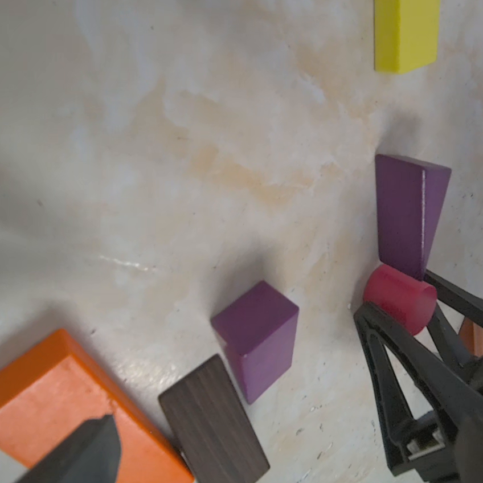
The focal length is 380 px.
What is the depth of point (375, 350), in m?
0.202
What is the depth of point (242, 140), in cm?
14.4
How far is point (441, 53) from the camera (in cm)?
20.6
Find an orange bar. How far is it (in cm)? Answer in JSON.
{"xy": [53, 389], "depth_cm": 11.4}
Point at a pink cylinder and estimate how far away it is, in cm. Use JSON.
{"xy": [395, 291], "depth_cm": 21.4}
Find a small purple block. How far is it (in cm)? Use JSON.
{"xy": [410, 183], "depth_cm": 18.6}
